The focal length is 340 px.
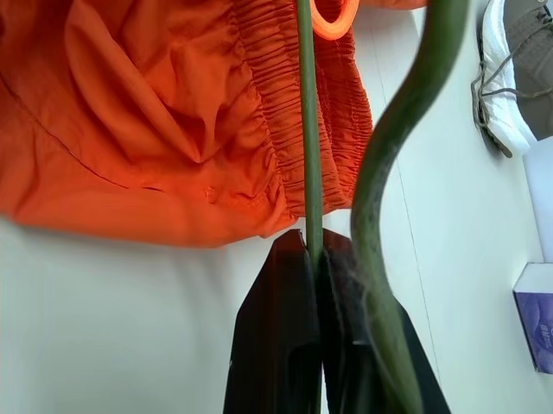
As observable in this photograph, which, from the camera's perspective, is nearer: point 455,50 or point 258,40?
point 455,50

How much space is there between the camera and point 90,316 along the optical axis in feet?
0.394

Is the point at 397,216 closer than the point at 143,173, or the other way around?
the point at 143,173

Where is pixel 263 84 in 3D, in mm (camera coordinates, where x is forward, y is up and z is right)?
(134, 49, -4)

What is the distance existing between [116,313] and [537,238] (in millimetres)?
667

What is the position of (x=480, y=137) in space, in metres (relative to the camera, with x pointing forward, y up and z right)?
(0.443, 0.092, 0.273)

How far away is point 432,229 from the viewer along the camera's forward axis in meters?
0.324

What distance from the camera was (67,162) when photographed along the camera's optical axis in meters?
0.114

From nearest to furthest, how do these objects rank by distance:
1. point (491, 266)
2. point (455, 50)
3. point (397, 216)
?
1. point (455, 50)
2. point (397, 216)
3. point (491, 266)

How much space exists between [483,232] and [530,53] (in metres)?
0.234

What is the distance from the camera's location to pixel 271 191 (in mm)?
150

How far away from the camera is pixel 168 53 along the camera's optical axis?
125mm

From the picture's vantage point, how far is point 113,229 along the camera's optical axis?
11.9cm

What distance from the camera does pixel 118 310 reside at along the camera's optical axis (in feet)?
0.413

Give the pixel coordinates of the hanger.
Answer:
(394, 155)

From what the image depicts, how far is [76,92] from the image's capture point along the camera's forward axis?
0.115 meters

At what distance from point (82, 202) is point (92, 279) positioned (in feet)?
0.094

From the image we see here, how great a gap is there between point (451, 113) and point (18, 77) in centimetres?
41.1
